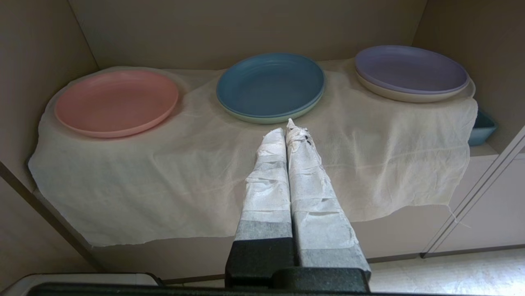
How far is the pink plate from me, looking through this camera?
48.8 centimeters
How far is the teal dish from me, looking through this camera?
46.0 centimeters
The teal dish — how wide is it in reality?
3.9 centimeters
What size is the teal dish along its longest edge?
5.7 centimeters
